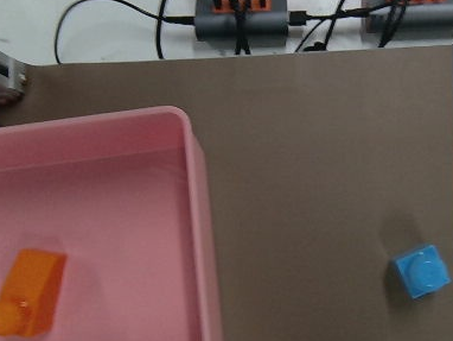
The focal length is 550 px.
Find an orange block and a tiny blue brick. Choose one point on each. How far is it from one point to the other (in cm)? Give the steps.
Orange block: at (23, 310), depth ≈ 40.6 cm
Tiny blue brick: at (421, 267), depth ≈ 39.6 cm
Offset in the image plane ≈ 29.5 cm
Depth offset = 40.6 - 39.6 = 1.0 cm
Total distance = sqrt(offset in the image plane^2 + depth offset^2) = sqrt(29.5^2 + 1.0^2) = 29.5 cm
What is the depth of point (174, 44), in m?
0.576
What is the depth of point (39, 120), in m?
0.467
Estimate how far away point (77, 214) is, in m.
0.460
